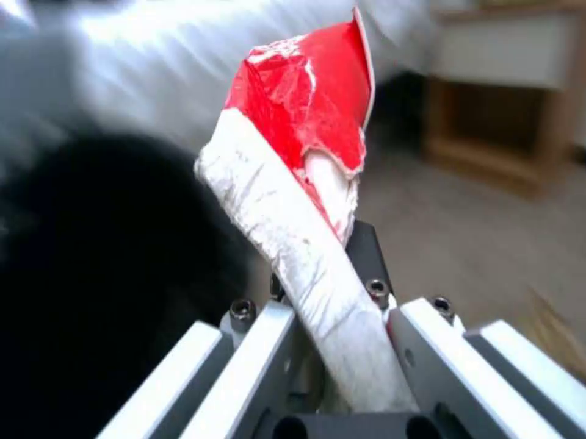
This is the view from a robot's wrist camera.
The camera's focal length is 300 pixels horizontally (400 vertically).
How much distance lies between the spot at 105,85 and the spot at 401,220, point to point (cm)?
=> 84.2
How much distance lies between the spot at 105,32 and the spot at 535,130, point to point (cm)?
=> 130.9
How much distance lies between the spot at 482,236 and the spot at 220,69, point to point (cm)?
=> 79.0
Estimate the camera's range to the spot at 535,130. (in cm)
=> 104.3
